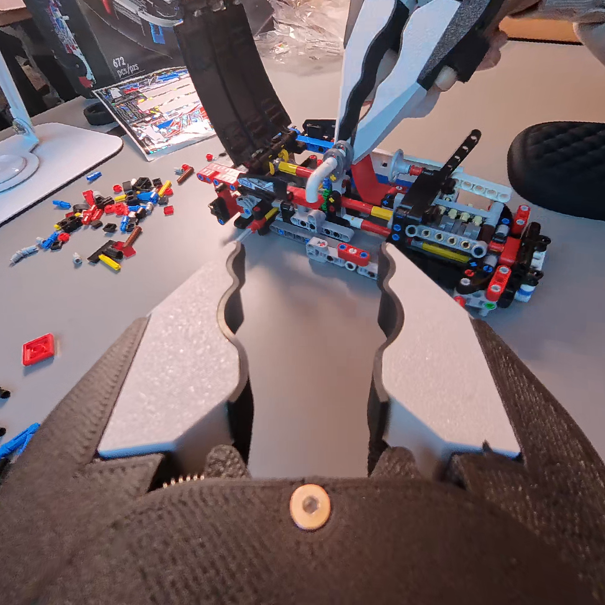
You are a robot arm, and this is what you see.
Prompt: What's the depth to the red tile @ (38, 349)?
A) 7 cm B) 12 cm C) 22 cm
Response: C

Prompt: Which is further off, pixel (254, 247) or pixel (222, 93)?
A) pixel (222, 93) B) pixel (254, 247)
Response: B

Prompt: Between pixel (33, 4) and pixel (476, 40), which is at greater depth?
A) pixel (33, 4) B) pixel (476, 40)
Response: A

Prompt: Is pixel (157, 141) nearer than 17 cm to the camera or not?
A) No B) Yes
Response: A

